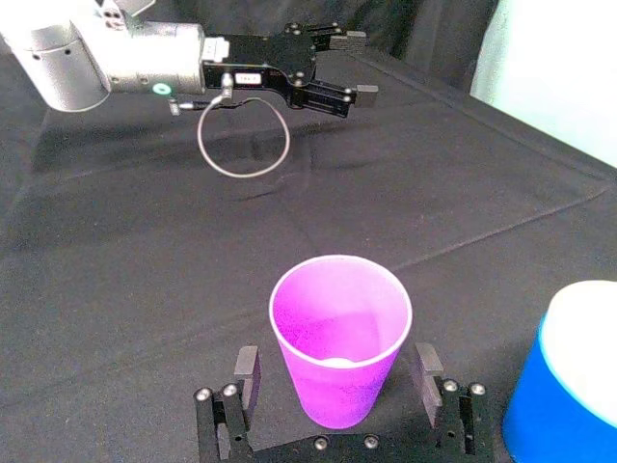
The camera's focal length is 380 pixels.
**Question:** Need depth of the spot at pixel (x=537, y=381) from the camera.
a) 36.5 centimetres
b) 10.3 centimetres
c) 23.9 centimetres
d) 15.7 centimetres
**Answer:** d

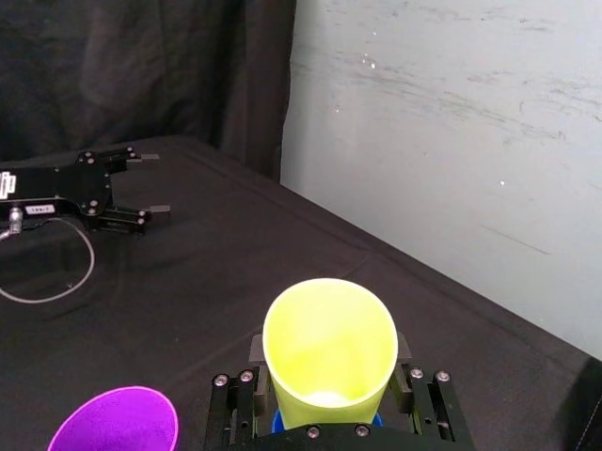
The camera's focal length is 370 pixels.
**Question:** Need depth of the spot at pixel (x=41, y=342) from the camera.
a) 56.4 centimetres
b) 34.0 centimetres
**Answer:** b

